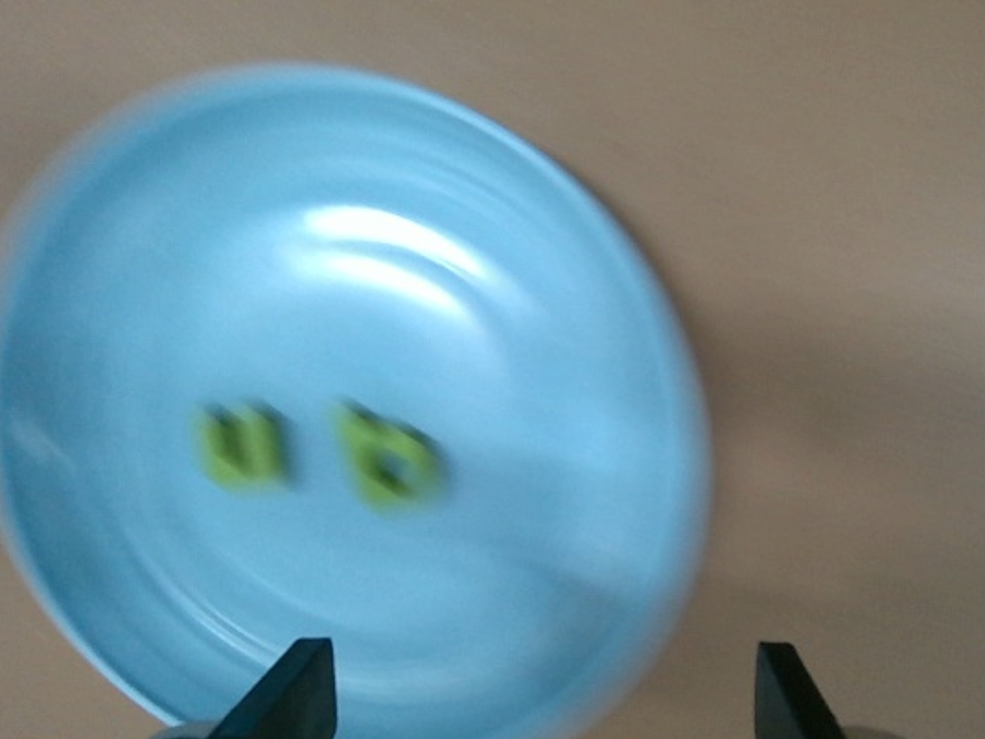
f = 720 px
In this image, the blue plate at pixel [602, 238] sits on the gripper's right.
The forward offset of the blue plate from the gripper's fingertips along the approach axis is 0.8 inches.
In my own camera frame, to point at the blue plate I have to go up.
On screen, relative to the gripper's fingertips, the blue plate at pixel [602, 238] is higher.
